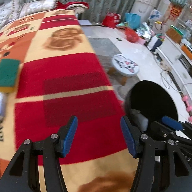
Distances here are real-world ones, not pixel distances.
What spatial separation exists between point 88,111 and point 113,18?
2.062 meters

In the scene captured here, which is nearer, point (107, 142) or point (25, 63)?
point (107, 142)

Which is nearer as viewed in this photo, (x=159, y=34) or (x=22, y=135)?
(x=22, y=135)

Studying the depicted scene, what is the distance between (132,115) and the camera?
21.4 centimetres

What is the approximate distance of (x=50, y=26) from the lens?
14.30 inches

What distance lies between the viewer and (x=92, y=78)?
0.230m

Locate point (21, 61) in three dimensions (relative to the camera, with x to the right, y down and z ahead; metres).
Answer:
(-0.233, -0.106, 0.221)

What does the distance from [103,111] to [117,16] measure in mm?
2118

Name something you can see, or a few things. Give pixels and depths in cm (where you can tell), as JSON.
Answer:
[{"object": "blanket", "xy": [68, 70], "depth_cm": 22.9}, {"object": "sponge", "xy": [6, 75]}]

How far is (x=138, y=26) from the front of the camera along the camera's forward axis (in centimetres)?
149.3

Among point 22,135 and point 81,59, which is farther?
point 81,59

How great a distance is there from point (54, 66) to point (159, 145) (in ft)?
0.866

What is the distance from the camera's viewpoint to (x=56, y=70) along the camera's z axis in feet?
0.733

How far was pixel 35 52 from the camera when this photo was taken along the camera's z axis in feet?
0.809

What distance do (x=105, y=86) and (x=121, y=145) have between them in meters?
0.133

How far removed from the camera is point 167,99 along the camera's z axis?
281 mm

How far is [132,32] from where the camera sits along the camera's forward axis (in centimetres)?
133.8

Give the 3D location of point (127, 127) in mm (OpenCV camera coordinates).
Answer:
(32, 33, 94)
